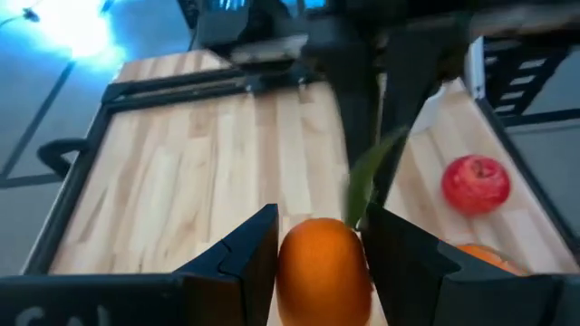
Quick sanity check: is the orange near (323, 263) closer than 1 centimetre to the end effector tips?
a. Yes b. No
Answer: b
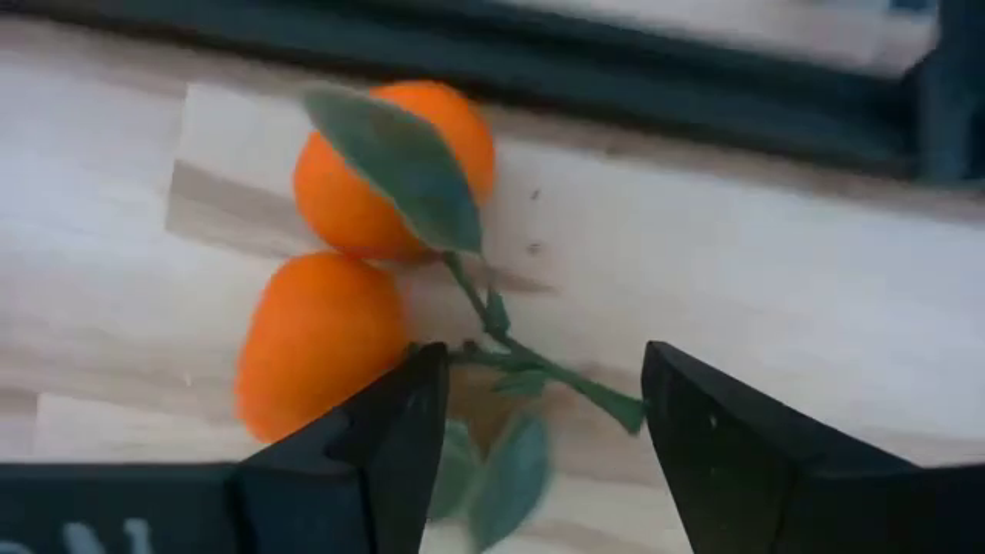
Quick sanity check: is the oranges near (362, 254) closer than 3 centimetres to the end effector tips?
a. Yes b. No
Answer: b
